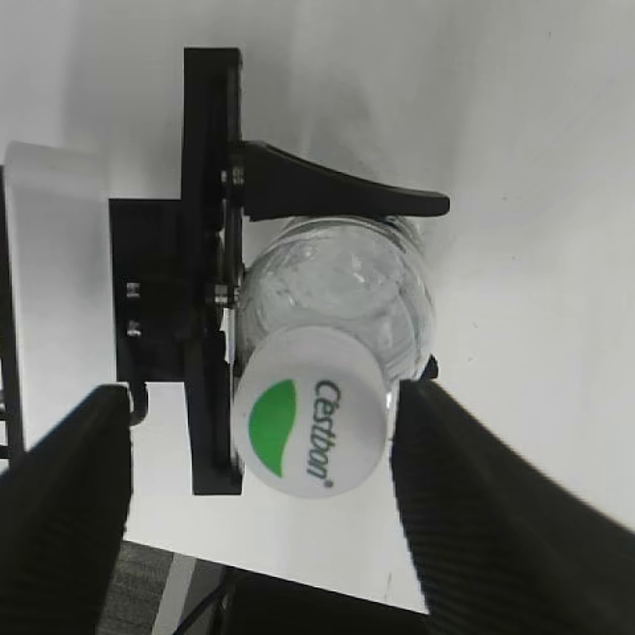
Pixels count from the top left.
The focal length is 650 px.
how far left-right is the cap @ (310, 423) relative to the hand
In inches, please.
right 0.4 inches
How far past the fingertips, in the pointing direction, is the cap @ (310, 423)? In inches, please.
0.3 inches
